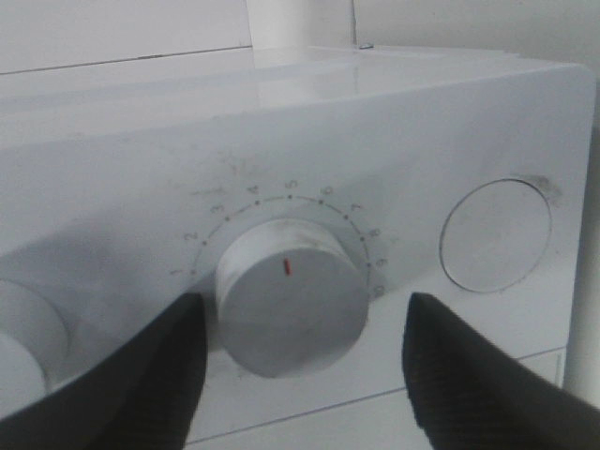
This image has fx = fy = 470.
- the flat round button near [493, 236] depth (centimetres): 13.6
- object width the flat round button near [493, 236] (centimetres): 3.6
